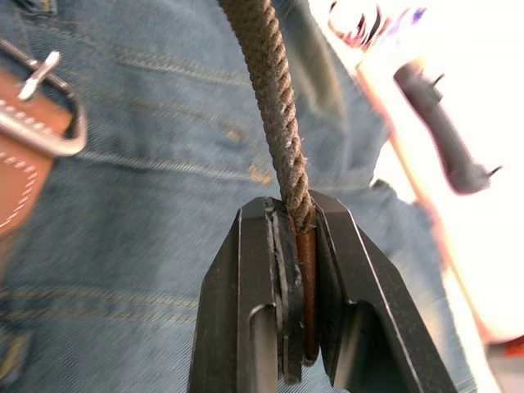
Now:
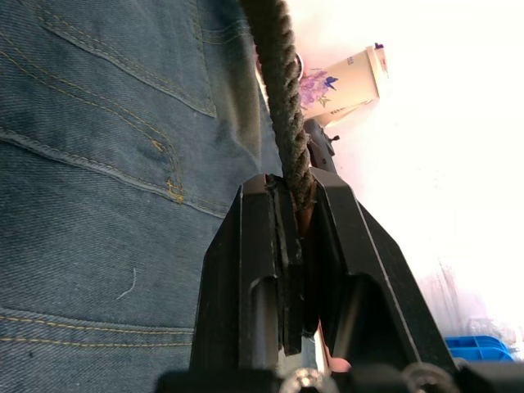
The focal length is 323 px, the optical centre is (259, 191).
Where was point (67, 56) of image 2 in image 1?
[138, 79]
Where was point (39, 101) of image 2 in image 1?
[124, 123]
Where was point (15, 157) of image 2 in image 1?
[114, 173]
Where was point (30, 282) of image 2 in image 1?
[144, 271]
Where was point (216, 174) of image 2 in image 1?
hidden
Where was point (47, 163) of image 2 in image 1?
[139, 172]
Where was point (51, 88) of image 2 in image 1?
[130, 109]
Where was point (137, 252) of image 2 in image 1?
hidden
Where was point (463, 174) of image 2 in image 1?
out of view
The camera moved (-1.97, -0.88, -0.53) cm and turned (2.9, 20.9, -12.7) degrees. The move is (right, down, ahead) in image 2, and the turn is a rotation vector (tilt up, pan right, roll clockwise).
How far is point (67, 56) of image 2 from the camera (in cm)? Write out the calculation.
In image 1: (138, 79)
Lens distortion: small
Without the rotation = (138, 79) rotated by (-2.9, -20.9, 12.7) degrees = (15, 31)
Shift in x = 15 - 67 = -52 px
Pixels from centre = 15 - 259 = -244 px
Depth = (focal length · move right - pixels from centre · move ahead) / shift = (323 · (-1.97) - (-244) · (-0.53)) / (-52) = (-636.31 - 129.32) / (-52) = -765.63 / (-52) = 14.7 cm
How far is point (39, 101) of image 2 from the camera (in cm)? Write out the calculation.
In image 1: (124, 123)
Lens distortion: small
Without the rotation = (124, 123) rotated by (-2.9, -20.9, 12.7) degrees = (-20, 75)
Shift in x = -20 - 39 = -59 px
Pixels from centre = -20 - 259 = -279 px
Depth = (focal length · move right - pixels from centre · move ahead) / shift = (323 · (-1.97) - (-279) · (-0.53)) / (-59) = (-636.31 - 147.87) / (-59) = -784.18 / (-59) = 13.3 cm
